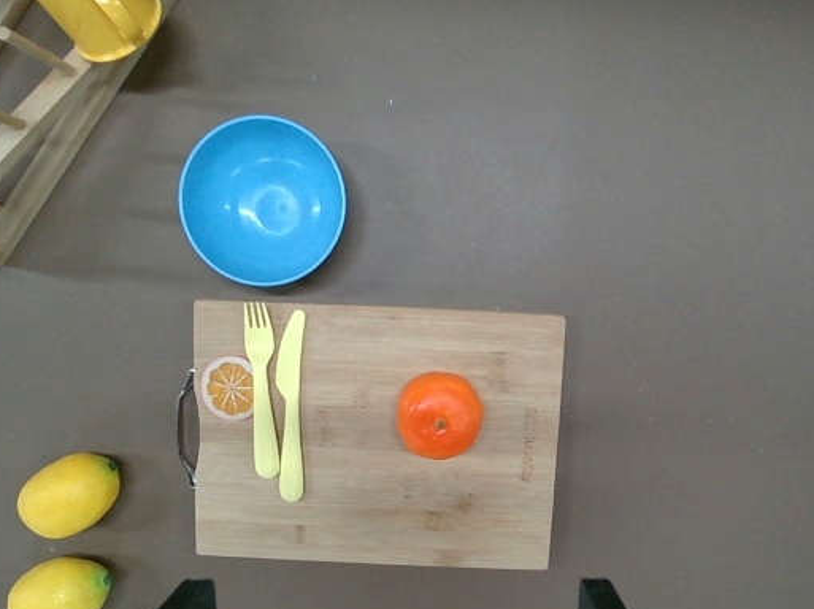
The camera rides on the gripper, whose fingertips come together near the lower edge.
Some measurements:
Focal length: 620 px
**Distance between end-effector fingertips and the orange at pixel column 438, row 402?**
335mm

